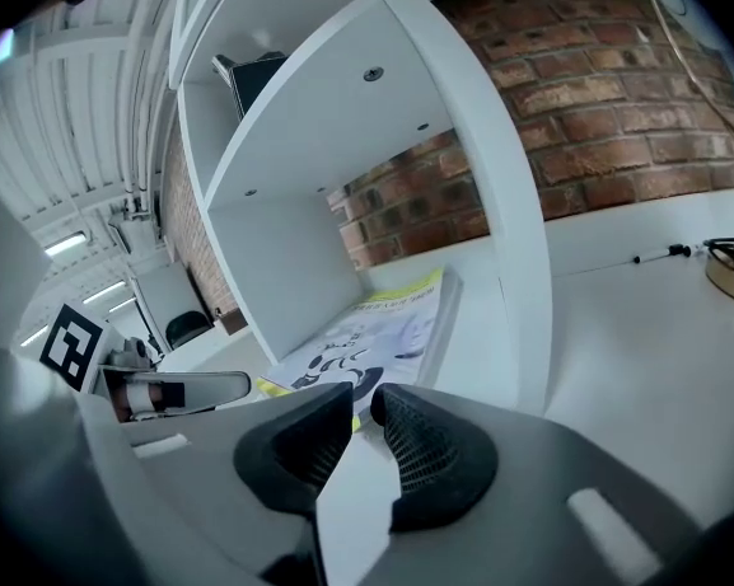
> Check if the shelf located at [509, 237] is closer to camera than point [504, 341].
yes
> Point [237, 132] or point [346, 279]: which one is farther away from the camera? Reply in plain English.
Point [346, 279] lies farther out.
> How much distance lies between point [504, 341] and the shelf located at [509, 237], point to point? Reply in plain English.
130 mm or so.
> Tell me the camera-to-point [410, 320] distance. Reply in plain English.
Somewhere near 206 mm.
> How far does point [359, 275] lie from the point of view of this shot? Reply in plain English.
It's 400 mm away.
